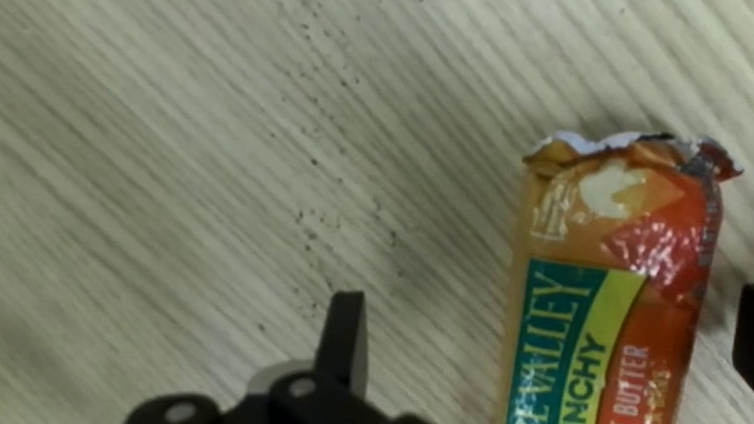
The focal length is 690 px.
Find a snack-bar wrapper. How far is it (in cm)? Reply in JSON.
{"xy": [619, 222], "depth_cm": 14.6}
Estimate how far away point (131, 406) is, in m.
0.19
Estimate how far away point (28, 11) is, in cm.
16.8
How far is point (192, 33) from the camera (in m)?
0.17
